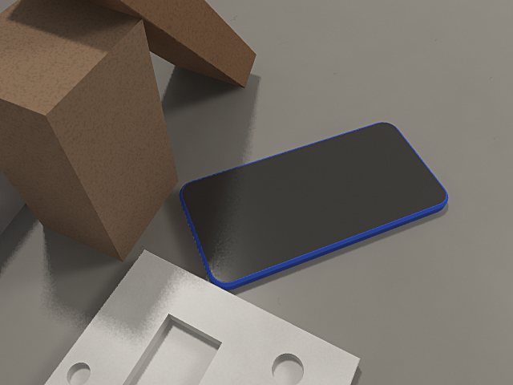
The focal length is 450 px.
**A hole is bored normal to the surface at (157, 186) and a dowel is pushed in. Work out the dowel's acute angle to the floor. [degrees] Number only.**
0

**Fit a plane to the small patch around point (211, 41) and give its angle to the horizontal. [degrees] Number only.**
90

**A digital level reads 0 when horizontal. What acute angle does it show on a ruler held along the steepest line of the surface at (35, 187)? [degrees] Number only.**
90

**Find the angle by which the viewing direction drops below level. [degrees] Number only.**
55

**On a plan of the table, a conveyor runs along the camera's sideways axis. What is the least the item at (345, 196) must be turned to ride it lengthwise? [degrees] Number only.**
22

